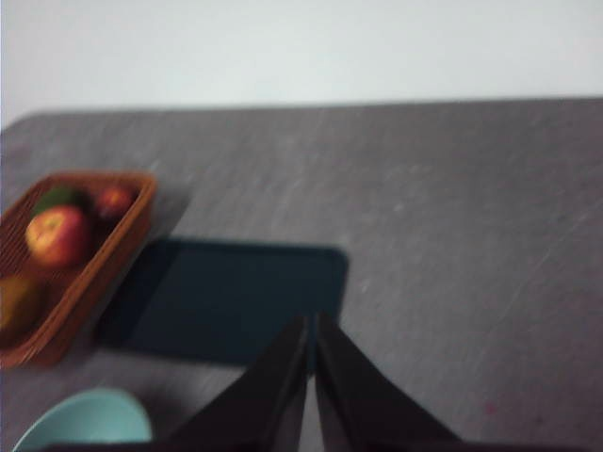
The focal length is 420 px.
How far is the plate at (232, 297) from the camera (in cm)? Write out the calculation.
Physical span ≈ 27.1 cm
Opposite edges: (114, 297), (340, 309)
Span in pixels = sqrt((340 - 114)^2 + (309 - 297)^2) = 226 px
Distance = focal length * physical span / span in pixels = 420 * 27.1 / 226 = 50.4 cm
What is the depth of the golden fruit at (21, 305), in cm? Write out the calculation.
Physical span ≈ 6.4 cm
Opposite edges: (21, 276), (21, 333)
Span in pixels = 333 - 276 = 57 px
Distance = focal length * physical span / span in pixels = 420 * 6.4 / 57 = 47.2 cm
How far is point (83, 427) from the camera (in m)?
0.370
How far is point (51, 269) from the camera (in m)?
0.551
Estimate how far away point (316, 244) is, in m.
0.527
